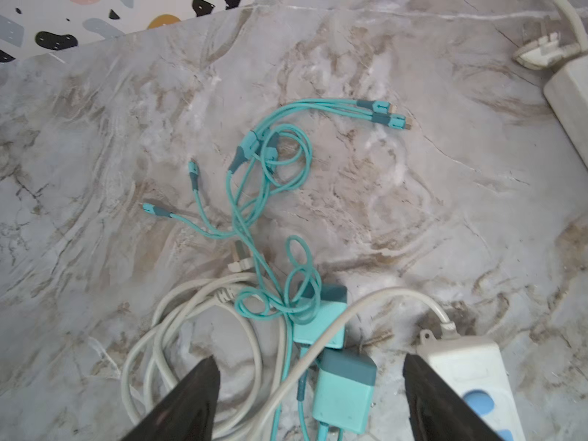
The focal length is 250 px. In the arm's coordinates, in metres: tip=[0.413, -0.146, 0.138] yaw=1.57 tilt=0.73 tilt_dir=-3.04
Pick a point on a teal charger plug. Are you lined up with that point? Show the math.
Teal charger plug: pixel (347, 371)
Going straight down, the gripper lands at: (323, 338)
Gap right in the image ≈ 0.016 m
Gap up in the image ≈ -0.024 m
Image right, in the arm's axes = (cos(yaw), sin(yaw)) = (cos(1.57), sin(1.57)) = (0.001, 1.000)
Image up, in the arm's axes = (-sin(yaw), cos(yaw)) = (-1.000, 0.001)
Move = gap right * image right + gap up * image up = 0.016 * (0.001, 1.000) + (-0.024) * (-1.000, 0.001) = (0.024, 0.016) m
New position = tip + move = (0.413, -0.146) + (0.024, 0.016) = (0.437, -0.130) m
Length of the move = sqrt(0.024^2 + 0.016^2) = 0.029 m
Lined up (within 0.02 m)? 0.029 >= 0.02, so no
